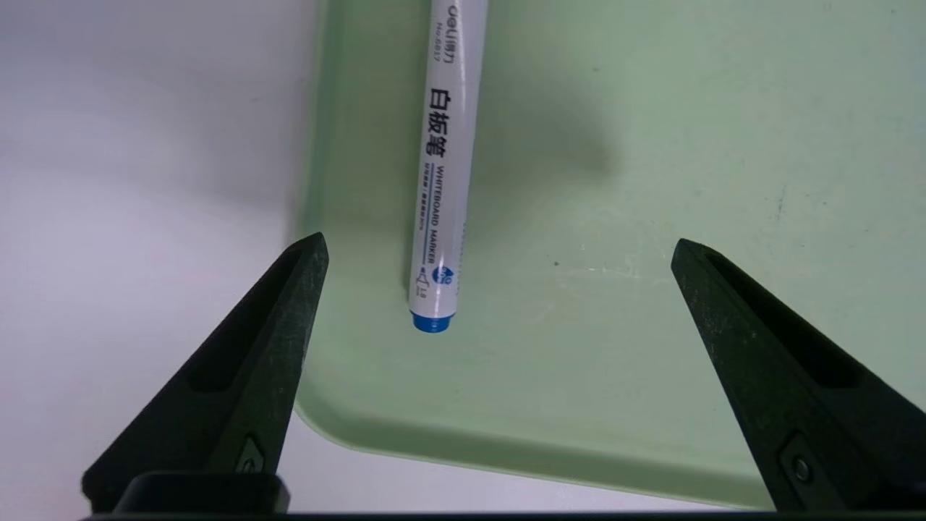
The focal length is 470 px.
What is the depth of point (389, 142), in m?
0.149
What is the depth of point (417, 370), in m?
0.180
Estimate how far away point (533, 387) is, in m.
0.185
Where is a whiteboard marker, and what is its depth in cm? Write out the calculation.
Location: (448, 174)
Endpoints: (420, 163), (471, 167)
Span in the image = sqrt((471 - 420)**2 + (167 - 163)**2) = 51 px
Actual span ~ 1.5 cm
Depth = focal length * actual span / span in the image = 470 * 1.5 / 51 = 13.8 cm
